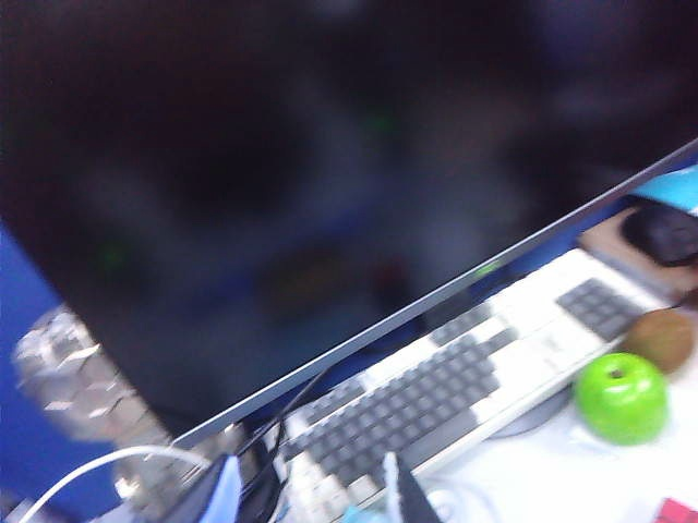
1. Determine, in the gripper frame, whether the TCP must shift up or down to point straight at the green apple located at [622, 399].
down
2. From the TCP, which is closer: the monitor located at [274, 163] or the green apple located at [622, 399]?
monitor
